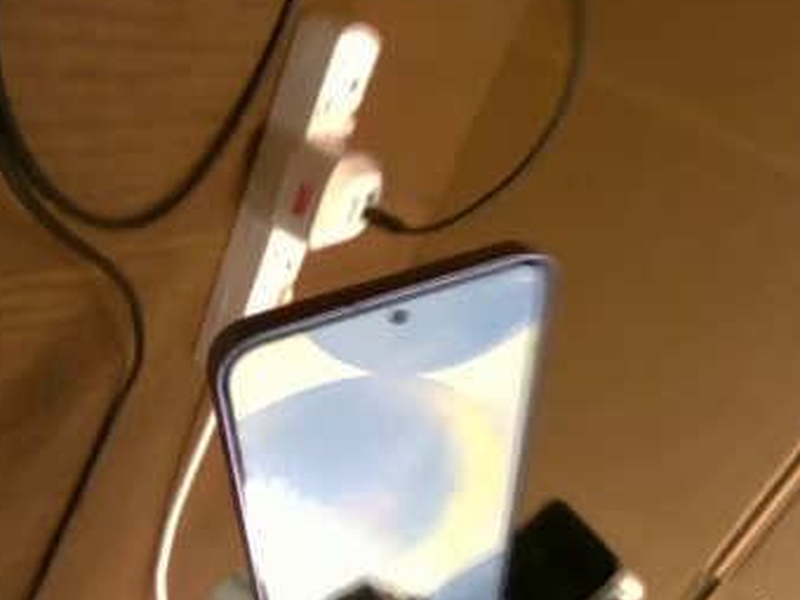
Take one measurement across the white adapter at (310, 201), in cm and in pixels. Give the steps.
Real size ≈ 6.5 cm
Endpoints: (247, 181), (364, 218)
Size in pixels = √((364 − 247)² + (218 − 181)²) = 123 px
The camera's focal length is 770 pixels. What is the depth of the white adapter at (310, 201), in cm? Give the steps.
Distance from the camera = focal length × real size ÷ size in pixels = 770 × 6.5 ÷ 123 = 40.7 cm
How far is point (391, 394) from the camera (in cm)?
16.0
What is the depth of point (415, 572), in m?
0.20
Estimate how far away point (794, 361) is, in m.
0.72
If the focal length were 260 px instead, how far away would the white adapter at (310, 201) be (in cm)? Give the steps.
Distance from the camera = focal length × real size ÷ size in pixels = 260 × 6.5 ÷ 123 = 13.7 cm
